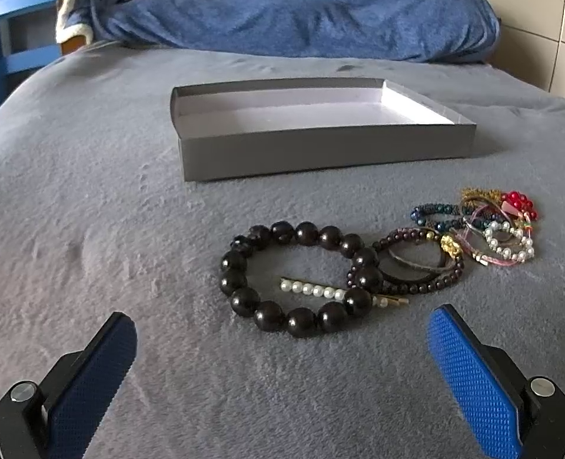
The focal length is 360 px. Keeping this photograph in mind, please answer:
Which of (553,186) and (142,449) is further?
(553,186)

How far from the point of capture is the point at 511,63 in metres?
1.427

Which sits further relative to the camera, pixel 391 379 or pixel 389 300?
pixel 389 300

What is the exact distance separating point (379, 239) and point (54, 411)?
0.203 meters

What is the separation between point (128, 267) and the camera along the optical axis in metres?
0.196

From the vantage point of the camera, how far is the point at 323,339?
16.2 cm

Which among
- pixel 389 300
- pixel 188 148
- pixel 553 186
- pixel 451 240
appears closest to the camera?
pixel 389 300

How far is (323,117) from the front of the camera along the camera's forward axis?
0.415m

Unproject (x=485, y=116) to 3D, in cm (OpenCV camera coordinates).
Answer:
(32.5, -17.7, 49.4)

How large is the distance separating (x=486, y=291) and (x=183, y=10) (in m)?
1.033

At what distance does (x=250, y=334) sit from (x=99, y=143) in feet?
0.927

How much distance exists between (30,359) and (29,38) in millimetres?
2003

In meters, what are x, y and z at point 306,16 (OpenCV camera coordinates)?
(0.069, -0.611, 0.913)

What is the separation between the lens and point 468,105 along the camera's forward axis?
54.2 cm

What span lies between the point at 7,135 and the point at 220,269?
0.360 meters

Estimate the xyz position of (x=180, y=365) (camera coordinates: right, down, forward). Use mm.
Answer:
(-44, 60, 146)

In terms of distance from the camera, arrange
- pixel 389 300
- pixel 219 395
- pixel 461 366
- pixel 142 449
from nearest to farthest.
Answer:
pixel 461 366, pixel 142 449, pixel 219 395, pixel 389 300

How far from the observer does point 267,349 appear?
0.512 feet

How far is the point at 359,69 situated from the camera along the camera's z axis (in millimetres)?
720

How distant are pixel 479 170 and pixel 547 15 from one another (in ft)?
5.117

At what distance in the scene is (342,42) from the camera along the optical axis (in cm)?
93.3

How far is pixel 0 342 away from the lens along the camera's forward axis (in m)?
0.138
